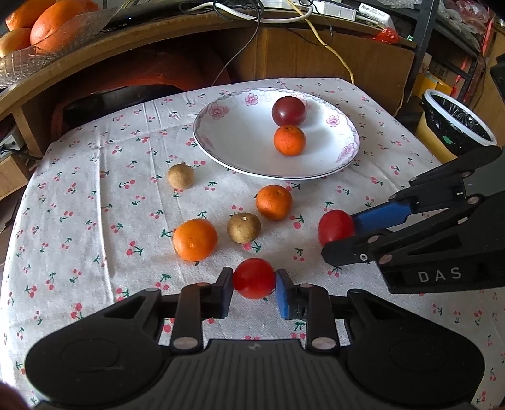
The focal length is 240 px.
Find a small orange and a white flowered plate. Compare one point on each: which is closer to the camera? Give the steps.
Small orange: pixel (289, 140), depth ≈ 22.5 cm
White flowered plate: pixel (239, 142), depth ≈ 25.6 cm
Compare the depths: 22.5 < 25.6
Answer: small orange
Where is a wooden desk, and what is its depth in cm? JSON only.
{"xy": [315, 53], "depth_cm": 34.3}
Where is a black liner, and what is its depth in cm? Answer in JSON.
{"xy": [441, 126], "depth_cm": 41.5}
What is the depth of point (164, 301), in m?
0.089
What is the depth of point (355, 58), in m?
0.372
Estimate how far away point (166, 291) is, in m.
0.159
